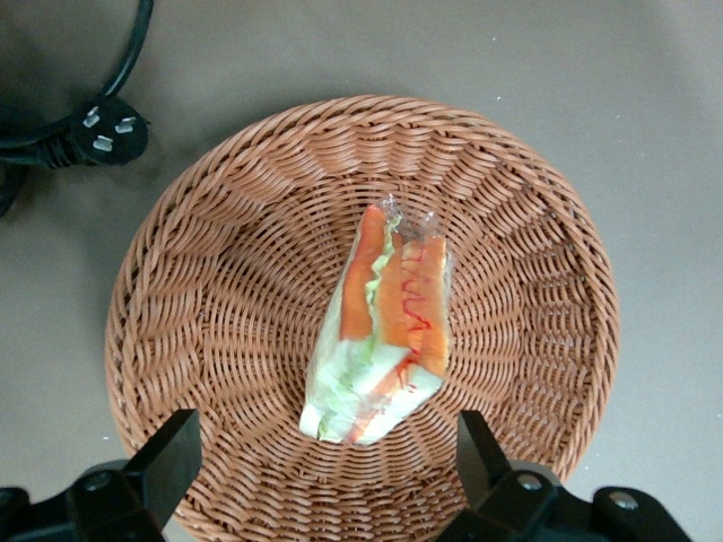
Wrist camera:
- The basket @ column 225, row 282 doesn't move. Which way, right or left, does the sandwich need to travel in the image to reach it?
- left
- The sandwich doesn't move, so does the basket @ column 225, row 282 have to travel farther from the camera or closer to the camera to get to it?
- closer
